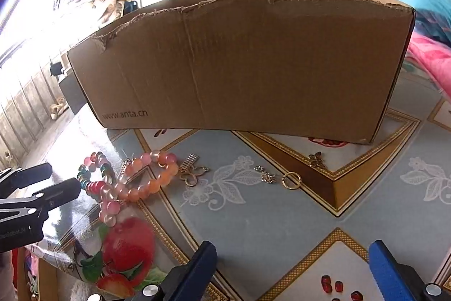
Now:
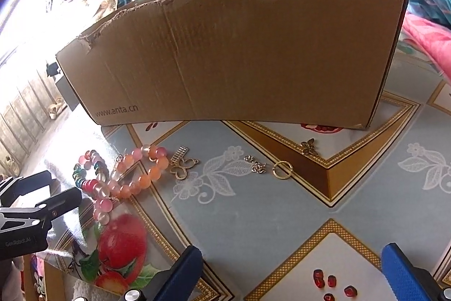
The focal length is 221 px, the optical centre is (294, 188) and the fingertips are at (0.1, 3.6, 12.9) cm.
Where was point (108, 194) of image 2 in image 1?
[115, 196]
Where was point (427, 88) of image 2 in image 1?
[428, 105]
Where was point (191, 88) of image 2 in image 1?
[207, 96]
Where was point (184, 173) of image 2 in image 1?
[194, 180]
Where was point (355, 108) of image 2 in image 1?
[361, 123]
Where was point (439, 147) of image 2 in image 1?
[439, 161]
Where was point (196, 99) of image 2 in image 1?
[207, 107]
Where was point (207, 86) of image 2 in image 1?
[223, 97]
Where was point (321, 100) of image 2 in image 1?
[331, 115]
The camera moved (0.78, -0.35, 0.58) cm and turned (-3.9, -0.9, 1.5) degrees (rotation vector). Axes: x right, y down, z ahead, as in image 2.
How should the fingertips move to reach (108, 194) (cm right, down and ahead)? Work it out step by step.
Same point in image 1: (115, 196)
Lens distortion: too large to triangulate
Depth ≈ 12.9 cm
Right of the camera ≈ -14.7 cm
Down from the camera ≈ 0.5 cm
Offset = (right, down, depth) − fingertips = (-14.7, 0.5, 12.9) − (0.1, 3.6, 12.9) = (-14.8, -3.1, 0.0) cm
Is that point where the fingertips would close? no
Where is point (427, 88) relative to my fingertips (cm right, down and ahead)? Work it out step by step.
Same point in image 1: (428, 105)
Lens distortion: too large to triangulate
Depth ≈ 17.9 cm
Right of the camera ≈ 13.6 cm
Down from the camera ≈ -10.1 cm
Offset = (right, down, depth) − fingertips = (13.6, -10.1, 17.9) − (0.1, 3.6, 12.9) = (13.5, -13.7, 5.0) cm
Is that point where the fingertips would close? no
